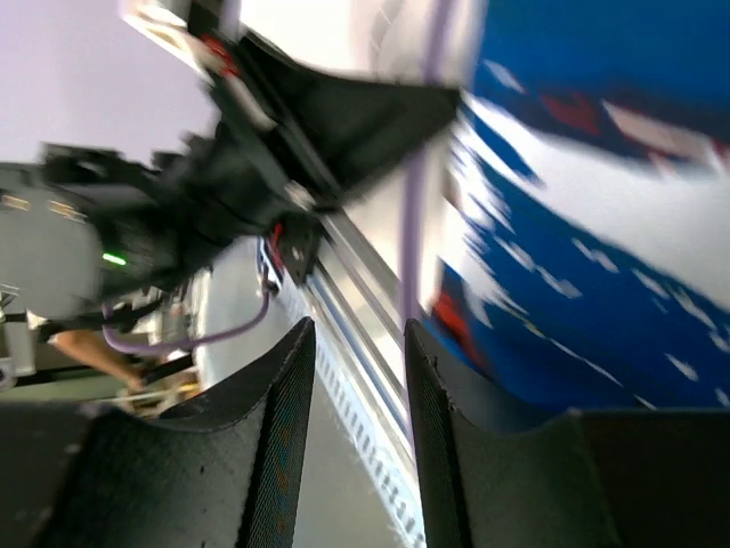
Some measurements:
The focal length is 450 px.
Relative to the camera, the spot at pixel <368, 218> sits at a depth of 33.0 centimeters.
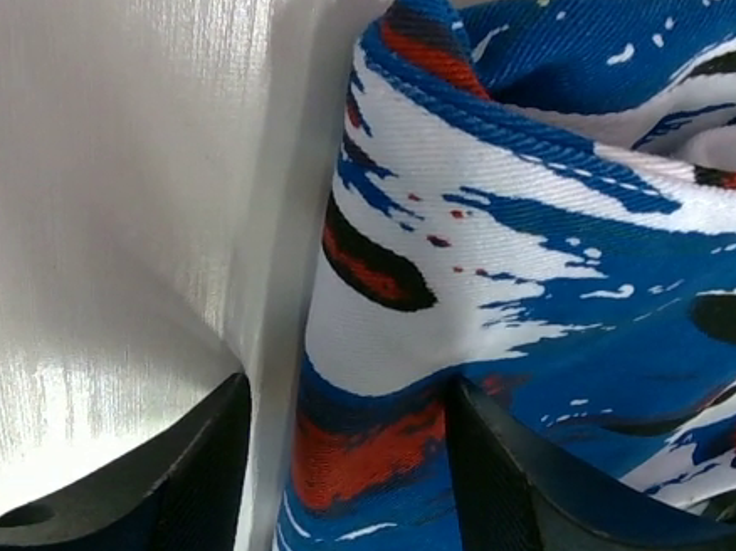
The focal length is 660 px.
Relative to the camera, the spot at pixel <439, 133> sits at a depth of 9.6 centimeters.
